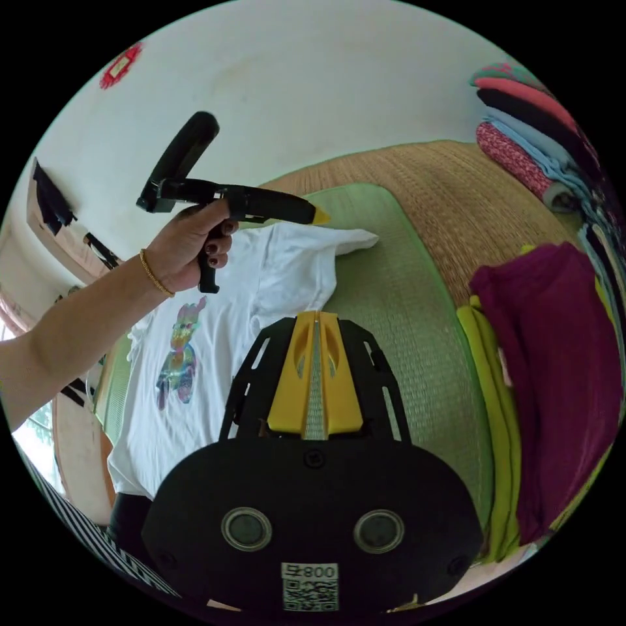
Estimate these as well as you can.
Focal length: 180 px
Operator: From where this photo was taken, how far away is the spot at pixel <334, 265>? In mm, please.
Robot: 308 mm
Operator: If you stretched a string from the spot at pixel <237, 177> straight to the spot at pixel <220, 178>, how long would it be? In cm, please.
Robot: 9.1 cm
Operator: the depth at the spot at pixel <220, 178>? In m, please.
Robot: 0.689 m
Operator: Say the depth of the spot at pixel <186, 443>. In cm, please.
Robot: 26.7 cm
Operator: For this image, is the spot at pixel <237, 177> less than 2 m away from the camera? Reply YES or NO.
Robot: YES
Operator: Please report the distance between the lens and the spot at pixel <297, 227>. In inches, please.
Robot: 16.5 in
